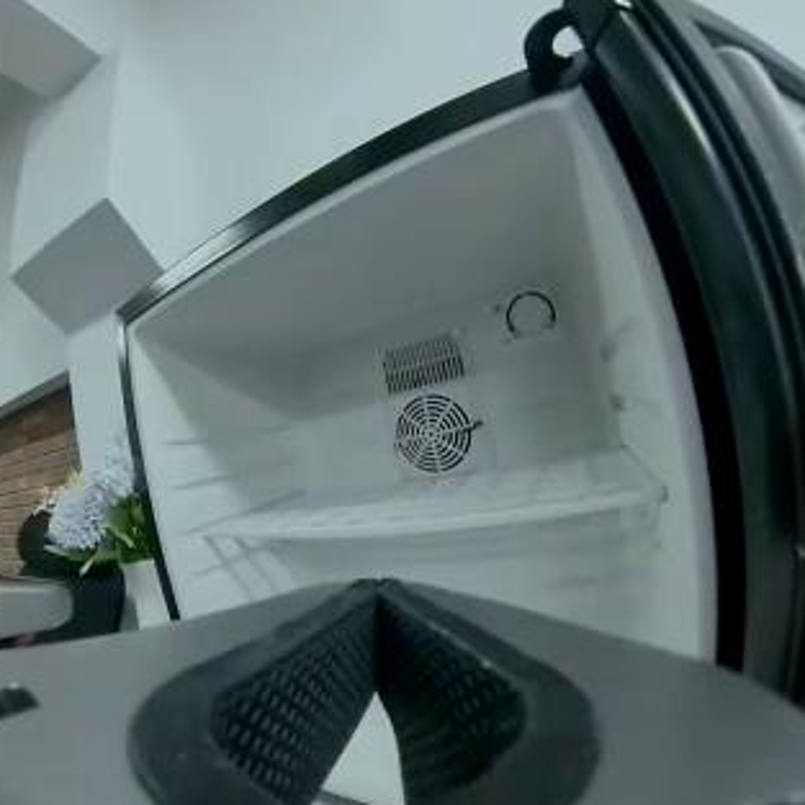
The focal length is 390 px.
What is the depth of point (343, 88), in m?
0.576
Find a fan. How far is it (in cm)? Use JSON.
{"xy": [433, 428], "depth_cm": 39.1}
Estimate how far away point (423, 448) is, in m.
0.398
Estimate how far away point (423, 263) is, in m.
0.290
